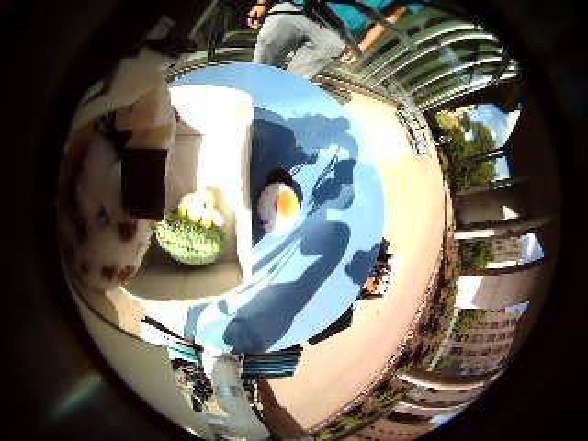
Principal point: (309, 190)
[request] So how far away from us is pixel <390, 120> in this picture? Use mm. A rough figure will do.
[reply] 2949 mm
[request] So how far away from us is pixel <208, 158> in this picture? Use mm. A rough figure will do.
[reply] 285 mm
[request] So how far away from us is pixel <230, 100> in this picture? Use mm. A rough figure will do.
[reply] 203 mm
[request] So how far away from us is pixel <357, 269> in this picture? Use mm. A rough figure will do.
[reply] 496 mm
[request] So how far away from us is pixel <386, 307> in this picture? Use mm. A rough figure will do.
[reply] 1798 mm
[request] So how far away from us is pixel <379, 131> in this picture? Use mm. A rough figure will do.
[reply] 2420 mm
[request] is pixel <289, 169> closer than 900 mm to the camera
[reply] yes
[request] From pixel <208, 158>, how far is pixel <289, 169>? Use mm. A rough figure will do.
[reply] 224 mm
